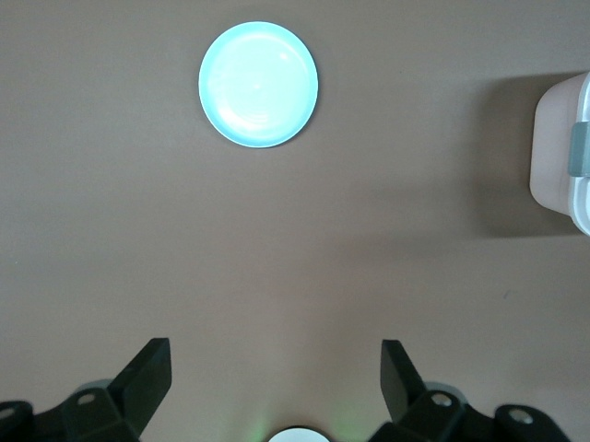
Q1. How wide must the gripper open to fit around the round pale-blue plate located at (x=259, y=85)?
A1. 18.6 centimetres

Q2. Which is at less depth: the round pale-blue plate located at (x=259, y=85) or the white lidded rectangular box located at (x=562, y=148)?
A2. the white lidded rectangular box

